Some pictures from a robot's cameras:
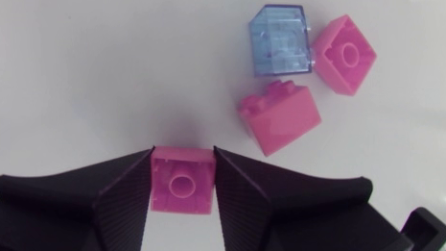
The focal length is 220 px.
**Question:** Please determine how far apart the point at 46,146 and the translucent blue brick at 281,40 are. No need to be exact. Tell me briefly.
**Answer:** Approximately 6 inches.

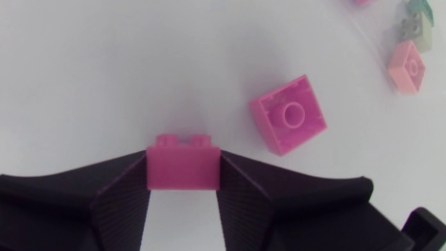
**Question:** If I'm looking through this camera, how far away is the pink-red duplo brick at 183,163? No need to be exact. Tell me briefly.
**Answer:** About 4 inches.

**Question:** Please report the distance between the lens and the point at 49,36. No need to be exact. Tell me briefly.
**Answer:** It's roughly 4 inches from the lens.

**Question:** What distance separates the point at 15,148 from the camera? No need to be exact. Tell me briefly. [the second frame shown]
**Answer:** 4 inches or so.

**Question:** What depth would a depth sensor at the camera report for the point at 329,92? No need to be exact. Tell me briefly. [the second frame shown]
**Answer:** That's 5 inches.

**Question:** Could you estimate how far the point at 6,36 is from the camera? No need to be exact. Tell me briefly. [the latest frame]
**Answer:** I'd say 4 inches.

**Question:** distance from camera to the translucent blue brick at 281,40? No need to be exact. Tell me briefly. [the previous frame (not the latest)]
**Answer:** About 3 inches.

